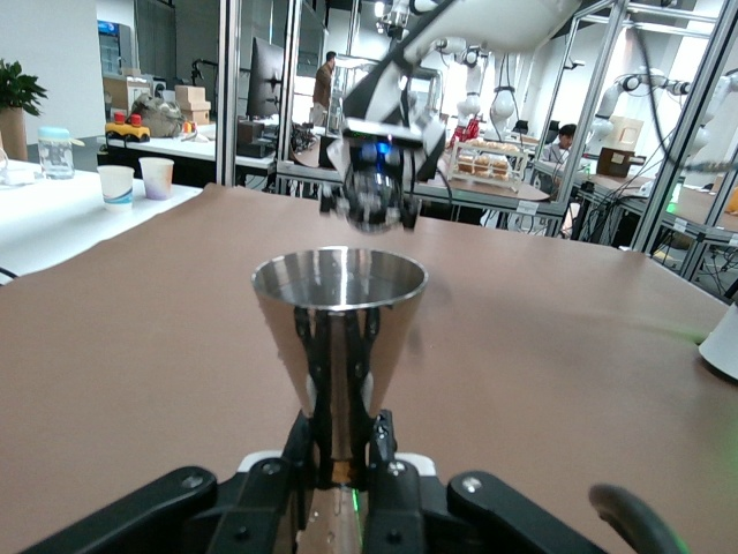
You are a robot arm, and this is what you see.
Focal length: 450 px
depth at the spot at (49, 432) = 35.6 cm
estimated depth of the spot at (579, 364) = 59.3 cm
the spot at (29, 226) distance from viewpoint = 77.5 cm
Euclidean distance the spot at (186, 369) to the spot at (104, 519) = 38.8 cm
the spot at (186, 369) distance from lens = 45.8 cm
